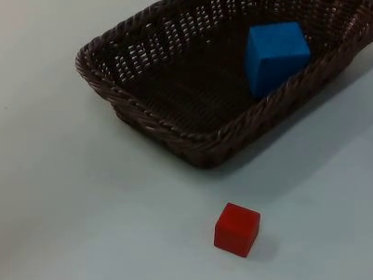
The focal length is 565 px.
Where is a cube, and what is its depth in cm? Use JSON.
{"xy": [277, 55], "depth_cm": 54.4}
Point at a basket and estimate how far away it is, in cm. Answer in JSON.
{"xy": [165, 129], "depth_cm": 48.9}
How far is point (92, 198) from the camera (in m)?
0.523
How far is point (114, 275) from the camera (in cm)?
46.6
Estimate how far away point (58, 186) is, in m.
0.535
